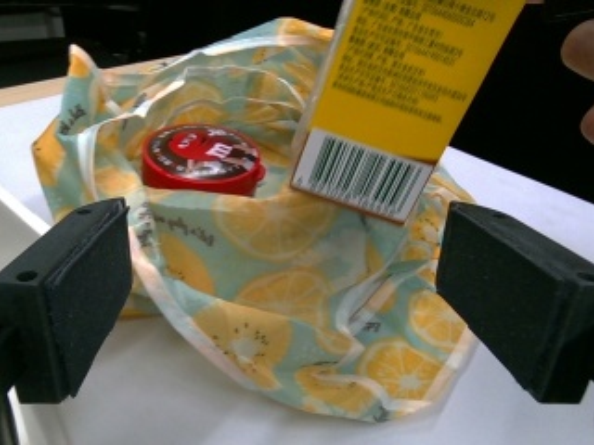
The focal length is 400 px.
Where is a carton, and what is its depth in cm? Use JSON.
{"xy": [407, 95], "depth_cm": 11.2}
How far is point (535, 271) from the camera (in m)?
0.072
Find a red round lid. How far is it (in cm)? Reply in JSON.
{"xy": [203, 162], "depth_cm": 20.6}
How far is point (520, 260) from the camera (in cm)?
7.5
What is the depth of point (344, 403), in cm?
17.5
